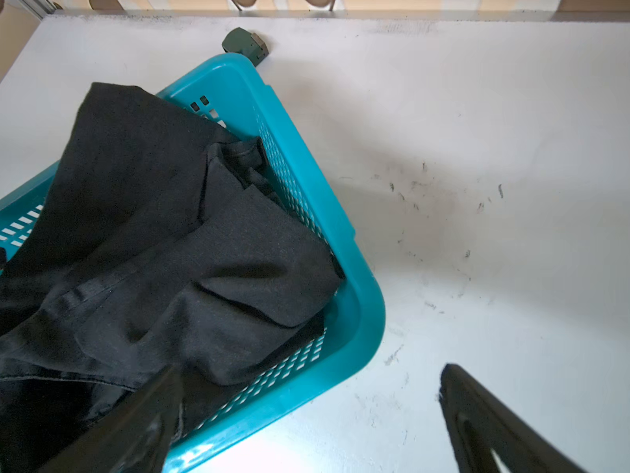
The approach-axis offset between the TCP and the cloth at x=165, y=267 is 5 inches.
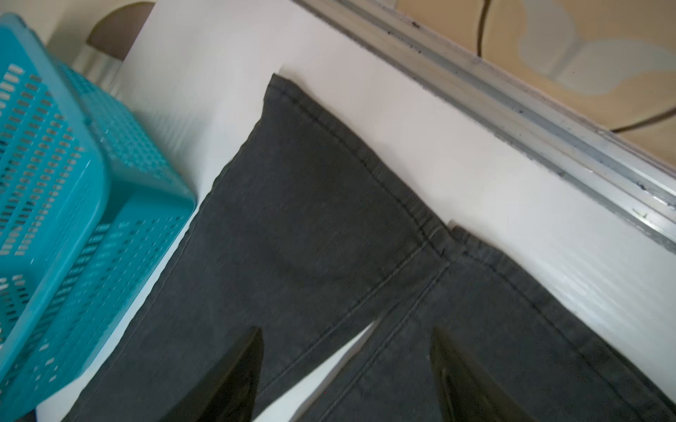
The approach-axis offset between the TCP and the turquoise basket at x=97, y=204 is 3 inches.
